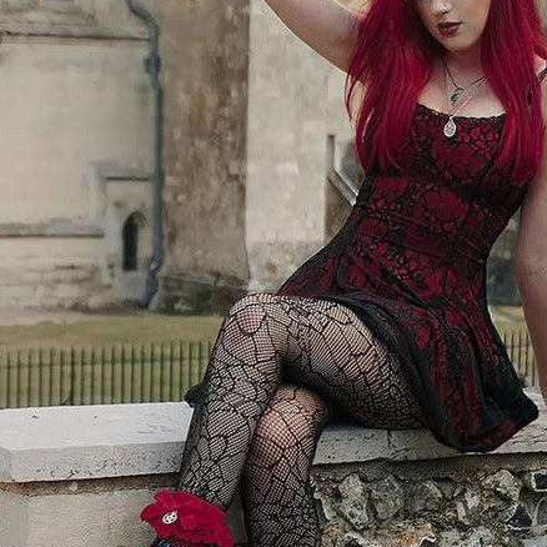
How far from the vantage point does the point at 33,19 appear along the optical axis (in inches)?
852

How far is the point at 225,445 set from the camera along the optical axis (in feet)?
13.2

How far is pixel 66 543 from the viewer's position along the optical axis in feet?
13.2

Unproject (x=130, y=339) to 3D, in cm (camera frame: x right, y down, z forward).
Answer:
(-142, 65, 1900)

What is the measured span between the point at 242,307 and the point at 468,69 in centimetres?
89

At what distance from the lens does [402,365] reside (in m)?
4.29

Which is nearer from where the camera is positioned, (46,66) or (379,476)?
(379,476)

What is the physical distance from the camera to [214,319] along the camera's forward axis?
2065 cm

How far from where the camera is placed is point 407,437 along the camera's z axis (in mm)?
4432

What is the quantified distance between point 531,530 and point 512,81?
109 centimetres

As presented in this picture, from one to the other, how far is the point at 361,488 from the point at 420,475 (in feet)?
0.56

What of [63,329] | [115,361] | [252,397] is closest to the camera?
[252,397]

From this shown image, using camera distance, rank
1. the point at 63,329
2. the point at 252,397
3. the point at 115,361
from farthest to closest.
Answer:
the point at 63,329, the point at 115,361, the point at 252,397

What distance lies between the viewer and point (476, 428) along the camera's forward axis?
14.5 feet

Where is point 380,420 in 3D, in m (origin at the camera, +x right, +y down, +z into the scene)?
(0.24, 0.33, 4.35)

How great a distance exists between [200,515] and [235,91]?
17325mm

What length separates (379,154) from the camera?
4533 millimetres

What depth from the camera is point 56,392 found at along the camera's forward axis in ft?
47.5

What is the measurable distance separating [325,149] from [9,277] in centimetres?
387

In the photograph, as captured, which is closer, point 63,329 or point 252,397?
point 252,397

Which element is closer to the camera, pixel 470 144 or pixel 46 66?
pixel 470 144

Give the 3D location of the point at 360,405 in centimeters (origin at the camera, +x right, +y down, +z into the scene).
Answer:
(19, 30, 430)

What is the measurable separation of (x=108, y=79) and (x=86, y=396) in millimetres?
8133
